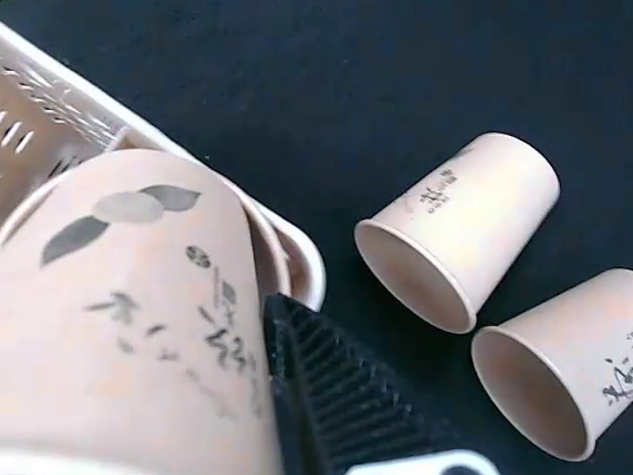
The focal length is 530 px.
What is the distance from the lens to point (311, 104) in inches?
11.96

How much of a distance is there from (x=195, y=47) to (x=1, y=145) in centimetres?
11.8

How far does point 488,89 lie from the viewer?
1.042 feet

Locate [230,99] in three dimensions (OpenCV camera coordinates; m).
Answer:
(-0.048, -0.078, 0.298)

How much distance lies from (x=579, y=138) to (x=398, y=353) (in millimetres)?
167

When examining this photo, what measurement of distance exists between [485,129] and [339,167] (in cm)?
9.0

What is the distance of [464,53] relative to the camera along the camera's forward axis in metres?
0.316

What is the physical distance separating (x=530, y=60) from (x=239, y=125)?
17.7cm

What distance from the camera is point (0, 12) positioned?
0.928 feet

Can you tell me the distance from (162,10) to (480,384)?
0.280 m

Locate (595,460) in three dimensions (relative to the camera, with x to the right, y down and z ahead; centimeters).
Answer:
(16.4, 13.1, 32.8)

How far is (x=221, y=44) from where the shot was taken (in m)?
0.298

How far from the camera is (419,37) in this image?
0.312 m

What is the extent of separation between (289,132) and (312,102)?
0.022 meters

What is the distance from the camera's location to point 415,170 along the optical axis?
0.312 meters

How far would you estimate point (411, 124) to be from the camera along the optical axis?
1.021 feet

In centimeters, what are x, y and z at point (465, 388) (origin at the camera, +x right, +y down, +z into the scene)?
(8.6, 8.6, 31.7)

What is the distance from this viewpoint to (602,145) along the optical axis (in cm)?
32.7
